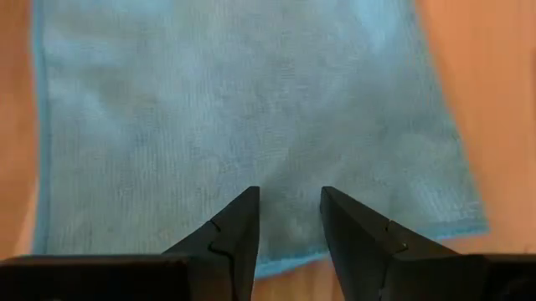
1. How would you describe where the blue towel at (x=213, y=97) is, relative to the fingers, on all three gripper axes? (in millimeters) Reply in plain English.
Estimate: 35 millimetres to the left, 37 millimetres up and 25 millimetres forward.
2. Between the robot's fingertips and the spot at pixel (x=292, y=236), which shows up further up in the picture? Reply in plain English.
In the picture, the robot's fingertips appear further up.
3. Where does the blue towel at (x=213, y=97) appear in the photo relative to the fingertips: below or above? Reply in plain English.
In the photo, the blue towel at (x=213, y=97) is above the fingertips.
